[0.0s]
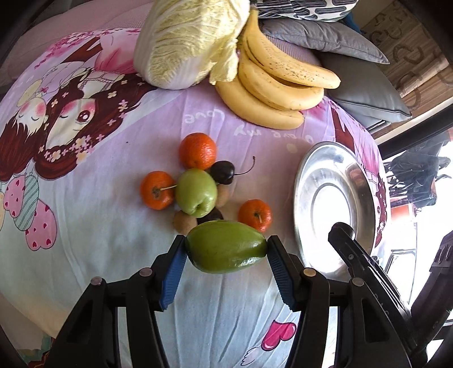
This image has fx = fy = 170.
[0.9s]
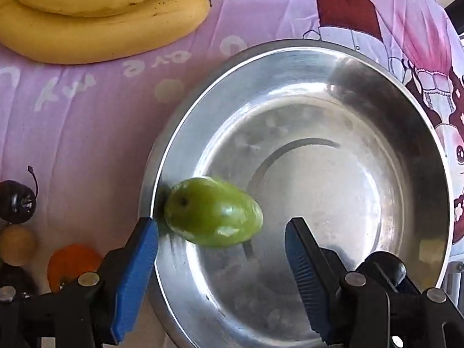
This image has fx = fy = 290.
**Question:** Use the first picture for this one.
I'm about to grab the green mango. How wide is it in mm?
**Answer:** 34mm

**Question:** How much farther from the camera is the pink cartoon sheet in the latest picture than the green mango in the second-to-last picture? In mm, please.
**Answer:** 64mm

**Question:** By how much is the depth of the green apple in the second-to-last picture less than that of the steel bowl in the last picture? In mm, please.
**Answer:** 50mm

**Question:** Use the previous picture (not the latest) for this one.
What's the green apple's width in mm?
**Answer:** 37mm

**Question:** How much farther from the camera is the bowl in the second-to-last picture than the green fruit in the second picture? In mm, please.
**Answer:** 112mm

